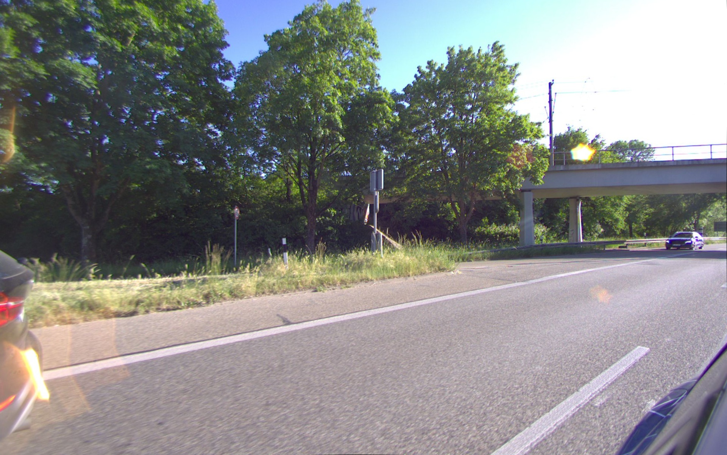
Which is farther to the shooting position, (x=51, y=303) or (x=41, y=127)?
(x=41, y=127)

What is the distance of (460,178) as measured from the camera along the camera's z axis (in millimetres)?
22929

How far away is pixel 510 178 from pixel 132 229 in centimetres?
2602

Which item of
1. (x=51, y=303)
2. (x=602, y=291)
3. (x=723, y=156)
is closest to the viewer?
(x=51, y=303)

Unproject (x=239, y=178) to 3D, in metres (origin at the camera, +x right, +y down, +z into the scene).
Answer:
(-8.18, -2.94, 25.92)

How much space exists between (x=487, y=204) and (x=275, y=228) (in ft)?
99.4

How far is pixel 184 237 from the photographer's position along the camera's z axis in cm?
2400

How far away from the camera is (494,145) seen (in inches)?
897

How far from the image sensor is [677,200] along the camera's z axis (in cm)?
6101

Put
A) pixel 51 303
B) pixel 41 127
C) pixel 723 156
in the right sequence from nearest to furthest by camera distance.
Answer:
pixel 51 303, pixel 41 127, pixel 723 156

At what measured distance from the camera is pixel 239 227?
23.2 meters

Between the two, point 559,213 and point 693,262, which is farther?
point 559,213

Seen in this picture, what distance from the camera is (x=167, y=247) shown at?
23.8m

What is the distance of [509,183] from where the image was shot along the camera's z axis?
2718cm

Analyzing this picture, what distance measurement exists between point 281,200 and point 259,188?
2052mm

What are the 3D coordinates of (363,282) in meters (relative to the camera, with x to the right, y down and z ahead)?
(0.13, 1.46, 9.68)

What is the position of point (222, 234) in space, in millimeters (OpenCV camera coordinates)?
(-8646, 669, 23920)

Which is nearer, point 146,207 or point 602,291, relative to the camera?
point 602,291

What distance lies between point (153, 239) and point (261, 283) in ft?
60.6

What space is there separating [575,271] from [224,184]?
21.5 metres

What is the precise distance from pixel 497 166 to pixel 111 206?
25.2 meters

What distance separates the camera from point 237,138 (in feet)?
60.3

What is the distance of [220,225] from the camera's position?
78.2 ft
